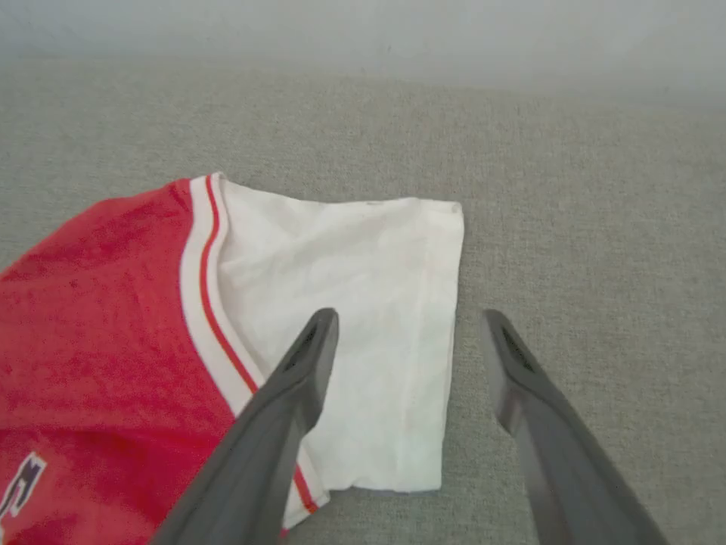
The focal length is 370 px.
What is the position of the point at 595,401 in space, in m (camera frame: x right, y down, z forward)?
(0.105, 0.059, 0.159)

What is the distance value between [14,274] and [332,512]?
17.0 centimetres

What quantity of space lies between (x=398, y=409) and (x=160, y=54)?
17.41 inches

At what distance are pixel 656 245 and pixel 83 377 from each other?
0.281 metres

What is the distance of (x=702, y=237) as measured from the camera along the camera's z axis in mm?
189

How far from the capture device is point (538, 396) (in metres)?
0.073

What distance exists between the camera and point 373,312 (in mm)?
176

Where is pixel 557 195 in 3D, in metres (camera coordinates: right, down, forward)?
(0.112, -0.045, 0.205)

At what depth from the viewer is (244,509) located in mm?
60

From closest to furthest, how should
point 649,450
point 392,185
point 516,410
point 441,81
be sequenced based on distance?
1. point 516,410
2. point 649,450
3. point 392,185
4. point 441,81

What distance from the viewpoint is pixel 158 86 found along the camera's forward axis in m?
0.262

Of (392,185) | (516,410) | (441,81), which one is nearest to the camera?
(516,410)

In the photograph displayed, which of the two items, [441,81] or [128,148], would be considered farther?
[441,81]

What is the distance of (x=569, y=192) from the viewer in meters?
0.206

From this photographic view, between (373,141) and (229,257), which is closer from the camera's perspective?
(229,257)

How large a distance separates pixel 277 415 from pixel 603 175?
22.7 centimetres

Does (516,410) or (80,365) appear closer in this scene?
(516,410)

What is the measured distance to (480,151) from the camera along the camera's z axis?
222 mm

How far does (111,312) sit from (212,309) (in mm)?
43

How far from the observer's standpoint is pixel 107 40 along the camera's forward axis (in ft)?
1.321

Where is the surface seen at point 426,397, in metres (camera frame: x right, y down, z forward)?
(0.027, 0.055, 0.162)

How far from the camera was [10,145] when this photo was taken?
0.243 meters

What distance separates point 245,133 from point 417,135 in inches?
4.14
